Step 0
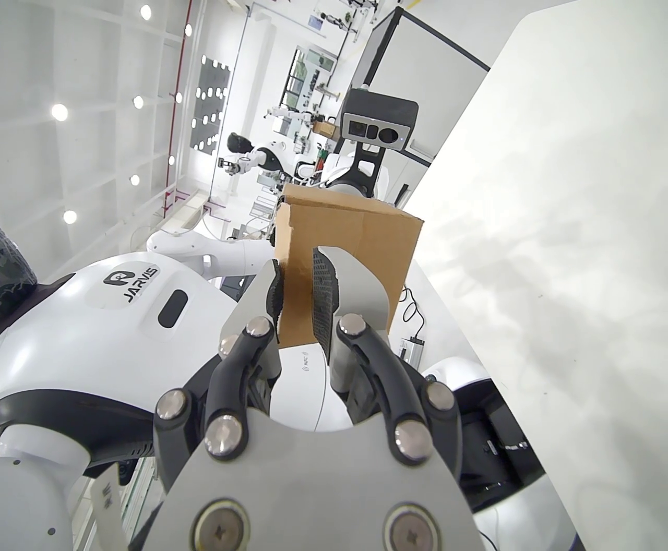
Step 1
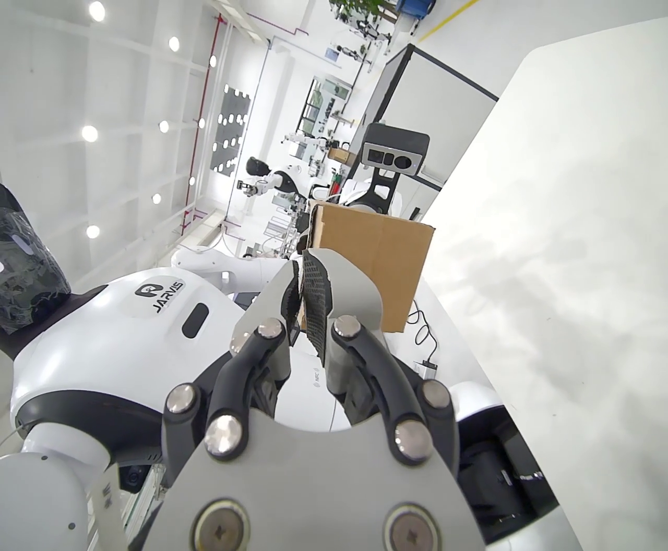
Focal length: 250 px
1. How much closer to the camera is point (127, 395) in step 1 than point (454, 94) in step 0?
603 mm.
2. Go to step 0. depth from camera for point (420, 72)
841 mm.
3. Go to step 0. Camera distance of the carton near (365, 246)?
148 mm.
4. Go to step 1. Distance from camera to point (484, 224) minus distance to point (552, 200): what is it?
139 mm.
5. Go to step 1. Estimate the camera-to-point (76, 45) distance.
2871 mm.
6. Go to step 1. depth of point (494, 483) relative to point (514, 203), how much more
199 mm.
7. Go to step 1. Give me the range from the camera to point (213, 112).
6126 mm.
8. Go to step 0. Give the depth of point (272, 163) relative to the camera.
2086 mm.
